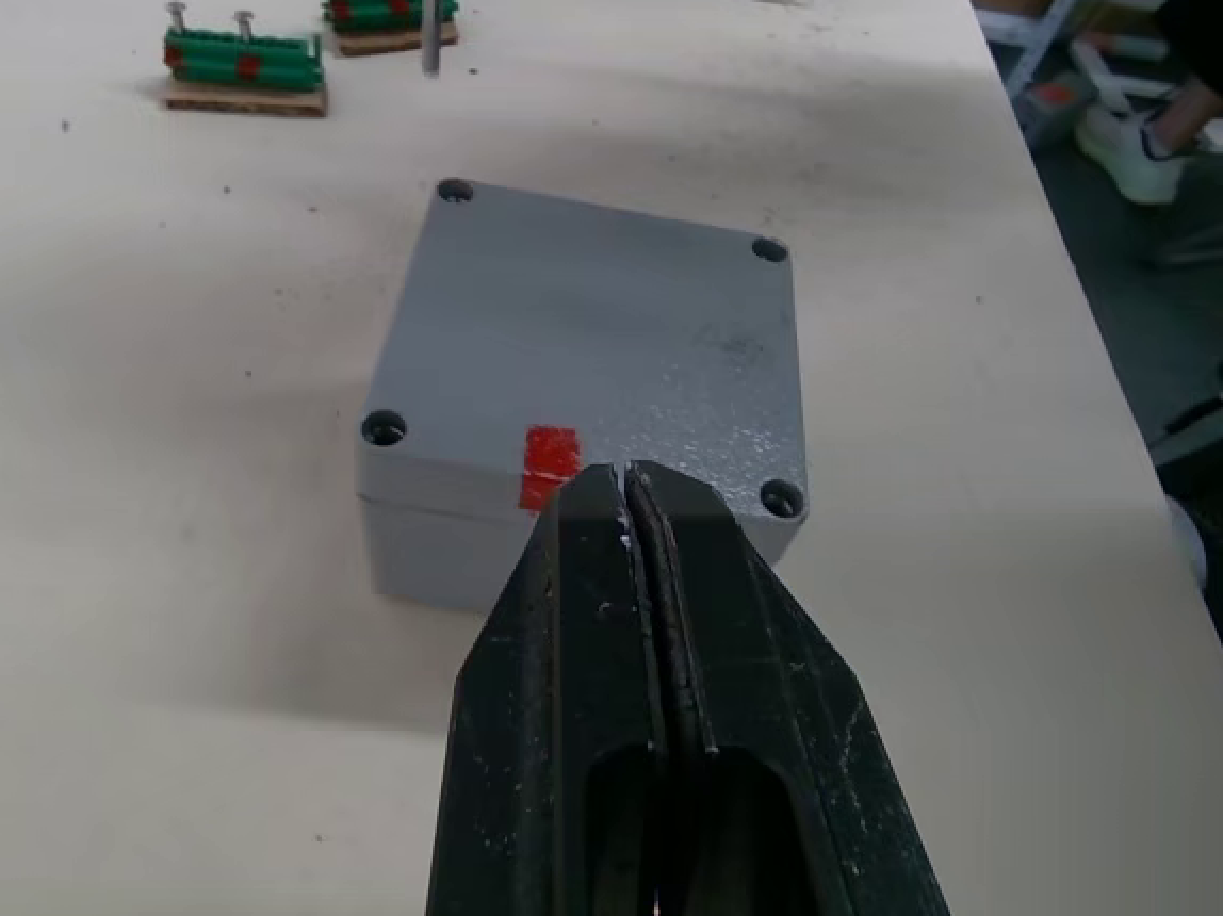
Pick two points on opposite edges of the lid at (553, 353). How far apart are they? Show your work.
True size ≈ 7.6 cm
Opposite edges: (386, 341), (798, 371)
Apparent size = √((798 - 386)² + (371 - 341)²) = 413 px
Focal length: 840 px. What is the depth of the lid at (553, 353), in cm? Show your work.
Depth = focal length × true size / apparent size = 840 × 7.6 / 413 = 15.5 cm
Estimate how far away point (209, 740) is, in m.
0.154
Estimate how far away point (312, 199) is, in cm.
24.4
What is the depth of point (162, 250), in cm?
22.4
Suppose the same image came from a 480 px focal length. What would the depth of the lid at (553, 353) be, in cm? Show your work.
Depth = focal length × true size / apparent size = 480 × 7.6 / 413 = 8.8 cm
